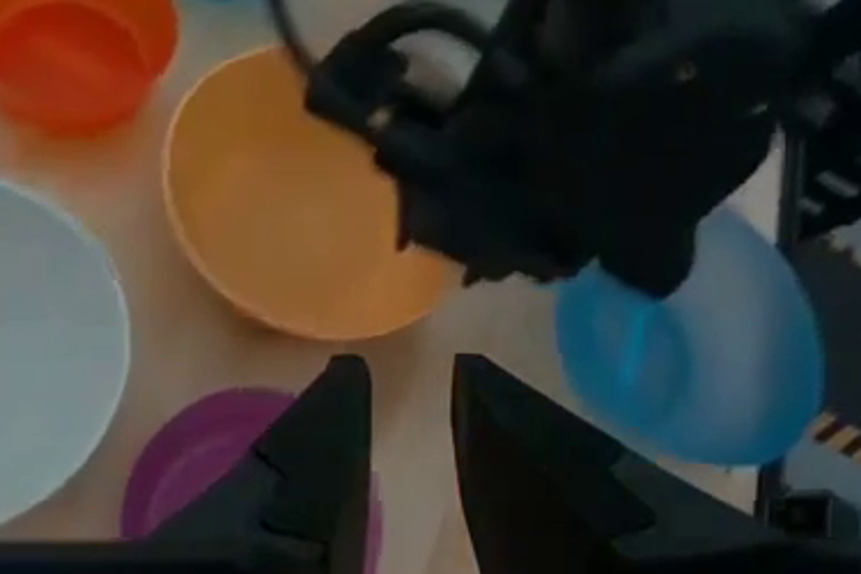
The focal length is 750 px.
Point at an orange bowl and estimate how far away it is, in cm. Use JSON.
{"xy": [297, 205], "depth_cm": 44.7}
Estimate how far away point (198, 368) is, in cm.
39.8
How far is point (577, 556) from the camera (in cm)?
6.4
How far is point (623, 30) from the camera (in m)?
0.21
